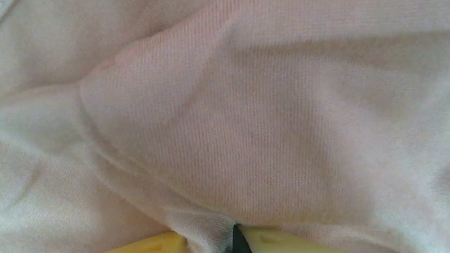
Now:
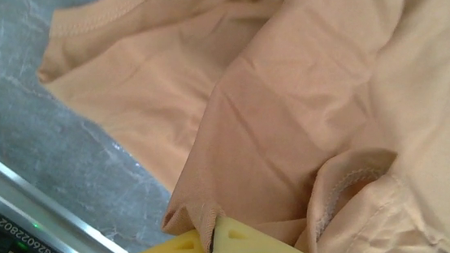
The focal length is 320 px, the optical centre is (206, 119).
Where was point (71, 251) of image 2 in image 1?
out of view
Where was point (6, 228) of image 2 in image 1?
out of view
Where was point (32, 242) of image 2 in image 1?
out of view
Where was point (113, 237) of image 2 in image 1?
out of view
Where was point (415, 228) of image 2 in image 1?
out of view
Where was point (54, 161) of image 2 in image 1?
out of view
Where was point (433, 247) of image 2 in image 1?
out of view
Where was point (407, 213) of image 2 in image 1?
out of view
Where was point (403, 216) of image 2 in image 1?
out of view
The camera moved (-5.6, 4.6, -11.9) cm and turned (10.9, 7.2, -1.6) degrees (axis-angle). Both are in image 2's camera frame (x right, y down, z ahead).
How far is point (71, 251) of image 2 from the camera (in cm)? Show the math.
In image 1: out of view, so can't triangulate
Estimated depth ~ 21.8 cm
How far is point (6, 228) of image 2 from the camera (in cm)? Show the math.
In image 1: out of view, so can't triangulate
Estimated depth ~ 20.7 cm
